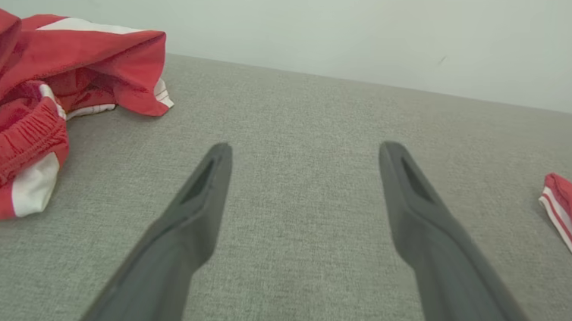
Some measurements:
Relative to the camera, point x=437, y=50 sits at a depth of 58.5 centimetres.
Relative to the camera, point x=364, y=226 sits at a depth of 23.3 centimetres.
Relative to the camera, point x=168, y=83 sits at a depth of 36.9 centimetres.
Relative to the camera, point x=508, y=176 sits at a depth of 29.3 centimetres.
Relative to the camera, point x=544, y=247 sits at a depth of 23.6 centimetres.
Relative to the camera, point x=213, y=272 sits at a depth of 20.0 centimetres.
